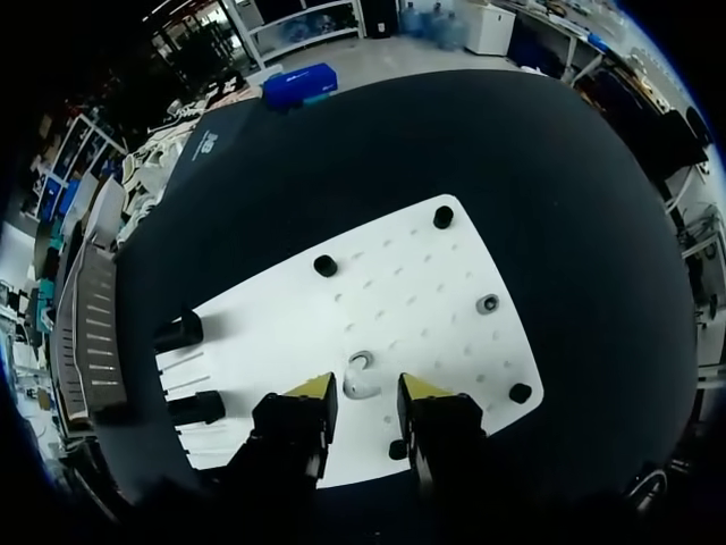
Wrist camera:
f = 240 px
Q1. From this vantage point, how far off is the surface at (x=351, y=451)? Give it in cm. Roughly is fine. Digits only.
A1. 12

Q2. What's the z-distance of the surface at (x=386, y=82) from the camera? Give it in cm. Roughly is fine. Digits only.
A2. 20

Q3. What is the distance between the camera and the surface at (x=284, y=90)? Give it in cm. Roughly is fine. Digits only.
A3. 74

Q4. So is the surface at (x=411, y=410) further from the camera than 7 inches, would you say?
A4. Nope

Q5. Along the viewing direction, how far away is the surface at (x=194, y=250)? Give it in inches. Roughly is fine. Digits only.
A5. 7

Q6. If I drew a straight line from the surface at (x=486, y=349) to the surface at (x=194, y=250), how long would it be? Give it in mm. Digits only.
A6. 254

